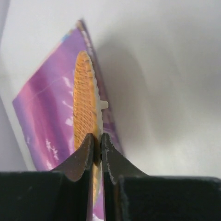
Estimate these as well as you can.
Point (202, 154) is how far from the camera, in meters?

0.177 m

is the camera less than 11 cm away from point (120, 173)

yes

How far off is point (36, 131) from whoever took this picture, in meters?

0.589 m

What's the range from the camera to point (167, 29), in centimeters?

17.0 cm

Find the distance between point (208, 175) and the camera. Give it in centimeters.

17.8 cm

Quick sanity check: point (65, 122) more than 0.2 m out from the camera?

yes

